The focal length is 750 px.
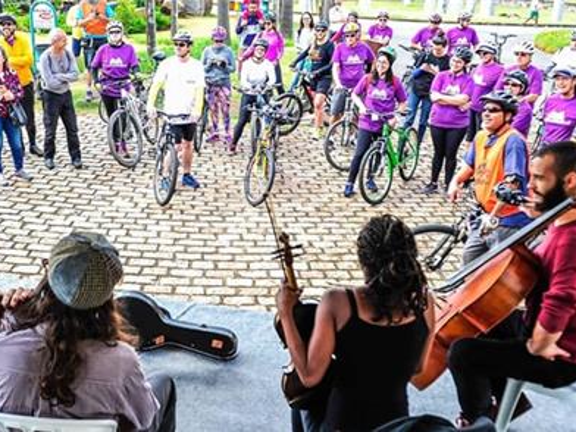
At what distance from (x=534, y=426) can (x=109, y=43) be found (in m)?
6.47

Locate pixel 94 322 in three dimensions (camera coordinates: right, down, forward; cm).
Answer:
(-61, 34, 234)

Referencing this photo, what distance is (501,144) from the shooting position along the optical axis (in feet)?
16.6

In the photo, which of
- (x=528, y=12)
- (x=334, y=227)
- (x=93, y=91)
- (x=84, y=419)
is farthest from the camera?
(x=528, y=12)

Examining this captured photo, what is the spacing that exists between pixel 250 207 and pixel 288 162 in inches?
71.0

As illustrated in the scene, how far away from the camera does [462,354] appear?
10.5ft

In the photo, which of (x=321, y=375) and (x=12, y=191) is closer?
(x=321, y=375)

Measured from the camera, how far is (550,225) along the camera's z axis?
315 cm

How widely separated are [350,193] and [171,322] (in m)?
4.01

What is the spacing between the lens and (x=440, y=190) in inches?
327

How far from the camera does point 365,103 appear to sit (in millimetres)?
7613

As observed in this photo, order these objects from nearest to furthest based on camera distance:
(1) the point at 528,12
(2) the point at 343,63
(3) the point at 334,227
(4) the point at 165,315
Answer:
1. (4) the point at 165,315
2. (3) the point at 334,227
3. (2) the point at 343,63
4. (1) the point at 528,12

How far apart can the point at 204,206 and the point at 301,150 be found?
266 cm

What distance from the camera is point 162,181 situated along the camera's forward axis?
7.42m

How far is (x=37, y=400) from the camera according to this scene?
2.30 m

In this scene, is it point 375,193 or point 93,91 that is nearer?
point 375,193

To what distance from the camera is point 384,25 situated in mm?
13015

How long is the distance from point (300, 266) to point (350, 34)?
429 cm

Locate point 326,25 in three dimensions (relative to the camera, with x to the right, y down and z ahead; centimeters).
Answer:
(54, -267, 1061)

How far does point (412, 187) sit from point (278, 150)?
198 cm

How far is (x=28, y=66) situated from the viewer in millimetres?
8197

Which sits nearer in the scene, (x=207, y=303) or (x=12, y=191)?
(x=207, y=303)

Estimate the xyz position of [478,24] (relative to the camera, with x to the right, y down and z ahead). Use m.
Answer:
(6.92, -7.03, 28.26)
